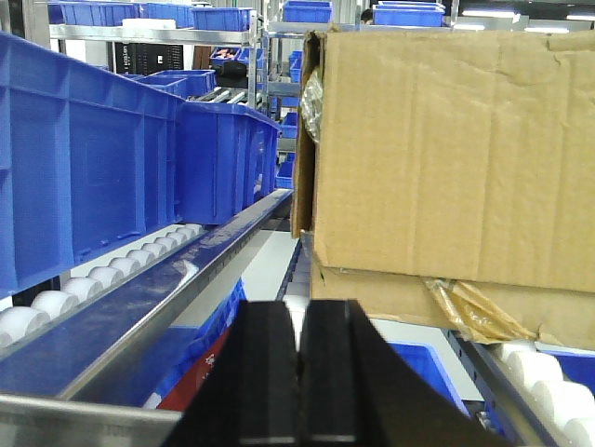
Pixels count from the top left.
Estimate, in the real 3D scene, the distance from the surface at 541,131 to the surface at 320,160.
5.3 in.

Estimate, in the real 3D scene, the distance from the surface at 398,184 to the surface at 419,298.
3.1 in.

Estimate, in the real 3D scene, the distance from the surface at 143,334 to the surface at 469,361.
9.0 in.

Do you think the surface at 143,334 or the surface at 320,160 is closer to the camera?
The surface at 143,334.

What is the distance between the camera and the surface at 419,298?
12.1 in.

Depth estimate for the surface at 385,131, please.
11.7 in.

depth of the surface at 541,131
11.0 in.

